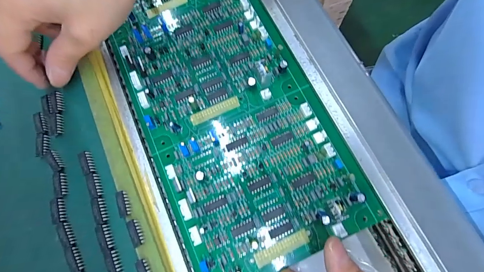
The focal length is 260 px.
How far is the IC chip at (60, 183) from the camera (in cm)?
20.4
